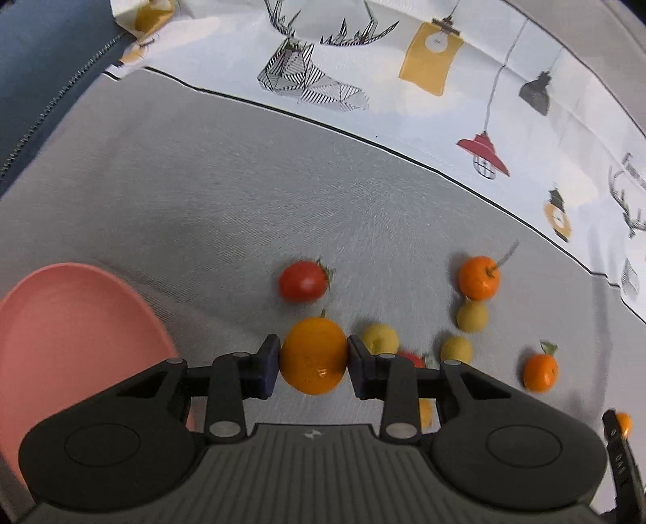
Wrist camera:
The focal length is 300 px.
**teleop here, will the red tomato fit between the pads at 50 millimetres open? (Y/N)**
Y

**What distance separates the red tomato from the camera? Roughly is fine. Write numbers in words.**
two hundred two millimetres

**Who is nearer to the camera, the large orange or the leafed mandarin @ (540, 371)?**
the large orange

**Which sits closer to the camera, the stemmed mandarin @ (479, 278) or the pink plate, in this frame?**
the pink plate

